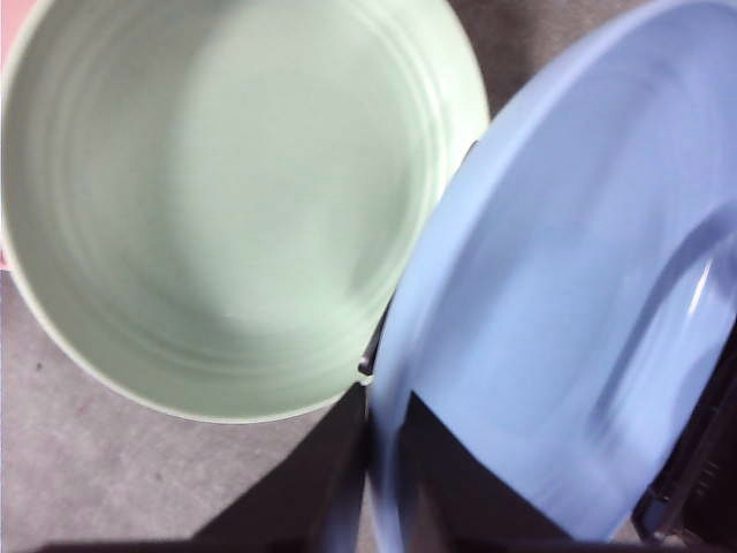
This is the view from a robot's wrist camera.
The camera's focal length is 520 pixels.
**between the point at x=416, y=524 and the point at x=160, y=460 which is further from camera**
the point at x=160, y=460

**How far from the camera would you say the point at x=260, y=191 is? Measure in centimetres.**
23.0 centimetres

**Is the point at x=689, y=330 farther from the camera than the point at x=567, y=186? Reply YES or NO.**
YES

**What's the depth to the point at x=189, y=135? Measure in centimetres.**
21.8 centimetres

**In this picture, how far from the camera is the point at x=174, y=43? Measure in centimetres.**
20.5 centimetres

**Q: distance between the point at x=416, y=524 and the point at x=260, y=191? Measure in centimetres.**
17.2 centimetres

